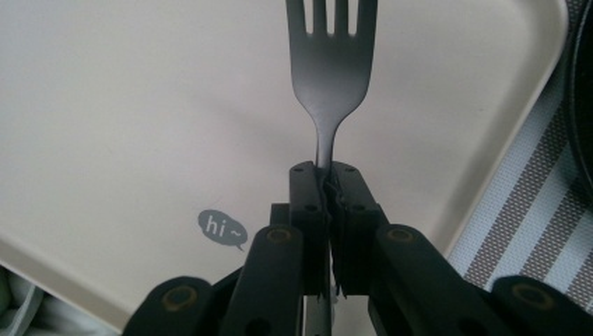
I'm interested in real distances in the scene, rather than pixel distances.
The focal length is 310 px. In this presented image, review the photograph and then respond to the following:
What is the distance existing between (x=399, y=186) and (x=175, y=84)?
0.467 feet

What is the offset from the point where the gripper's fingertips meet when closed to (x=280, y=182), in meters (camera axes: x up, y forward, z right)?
(-0.002, 0.062, -0.018)

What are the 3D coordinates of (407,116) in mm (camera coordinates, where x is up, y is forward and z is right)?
(27, 161, 59)

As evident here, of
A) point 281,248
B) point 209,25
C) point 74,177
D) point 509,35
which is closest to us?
point 281,248

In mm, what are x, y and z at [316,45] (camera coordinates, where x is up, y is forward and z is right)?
(36, 88, 6)

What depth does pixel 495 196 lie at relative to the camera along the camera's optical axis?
0.158 meters

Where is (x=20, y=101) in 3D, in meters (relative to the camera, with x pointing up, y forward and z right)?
(0.044, 0.201, -0.183)

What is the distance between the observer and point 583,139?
0.130m

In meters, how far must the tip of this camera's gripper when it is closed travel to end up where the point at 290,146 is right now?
0.064

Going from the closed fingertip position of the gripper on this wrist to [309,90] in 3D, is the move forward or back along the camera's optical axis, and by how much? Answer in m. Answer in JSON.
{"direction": "back", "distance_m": 0.021}

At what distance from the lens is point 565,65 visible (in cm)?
12.9

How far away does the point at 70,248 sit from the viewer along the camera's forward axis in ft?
0.661

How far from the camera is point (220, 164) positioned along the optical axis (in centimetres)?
18.0

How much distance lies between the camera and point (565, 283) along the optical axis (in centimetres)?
15.5

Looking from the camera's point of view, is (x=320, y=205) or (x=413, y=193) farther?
(x=413, y=193)

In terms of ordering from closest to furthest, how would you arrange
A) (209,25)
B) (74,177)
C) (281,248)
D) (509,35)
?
1. (281,248)
2. (509,35)
3. (209,25)
4. (74,177)

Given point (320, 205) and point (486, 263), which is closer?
point (320, 205)

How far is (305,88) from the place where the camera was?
0.300 feet

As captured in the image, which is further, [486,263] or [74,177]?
[74,177]

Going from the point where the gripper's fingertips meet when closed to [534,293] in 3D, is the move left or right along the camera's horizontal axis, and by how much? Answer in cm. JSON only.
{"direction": "right", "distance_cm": 3.4}

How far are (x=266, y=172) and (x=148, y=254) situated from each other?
9.3cm

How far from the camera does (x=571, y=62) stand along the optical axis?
128 millimetres

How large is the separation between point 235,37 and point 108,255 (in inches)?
6.30

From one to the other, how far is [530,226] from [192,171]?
188 mm

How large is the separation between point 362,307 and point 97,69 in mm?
216

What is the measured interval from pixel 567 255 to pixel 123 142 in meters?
0.256

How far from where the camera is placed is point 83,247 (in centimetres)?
20.0
